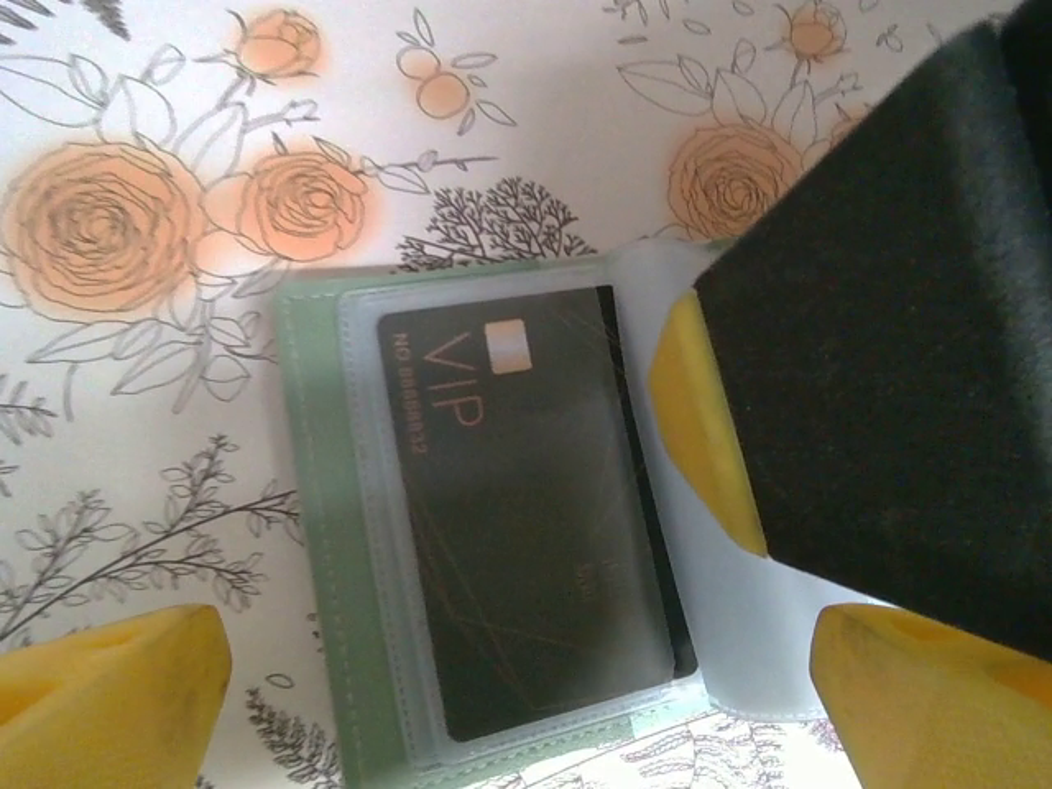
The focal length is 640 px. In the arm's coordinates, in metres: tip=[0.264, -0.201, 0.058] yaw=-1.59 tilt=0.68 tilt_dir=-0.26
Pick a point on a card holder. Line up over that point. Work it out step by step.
Card holder: at (311, 493)
Spot straight below the gripper: (508, 602)
Offset right in the image: about -0.039 m
Offset up in the image: about 0.021 m
Image right, in the arm's axes = (cos(yaw), sin(yaw)) = (cos(-1.59), sin(-1.59)) = (-0.019, -1.000)
Image up, in the arm's axes = (-sin(yaw), cos(yaw)) = (1.000, -0.019)
Move = offset right * image right + offset up * image up = -0.039 * (-0.019, -1.000) + 0.021 * (1.000, -0.019) = (0.022, 0.039) m
Goal = tip + move = (0.264, -0.201) + (0.022, 0.039) = (0.286, -0.162) m
Distance to move = sqrt(0.022^2 + 0.039^2) = 0.045 m
Lined up to begin with (within 0.02 m)? 0.045 >= 0.02, so no
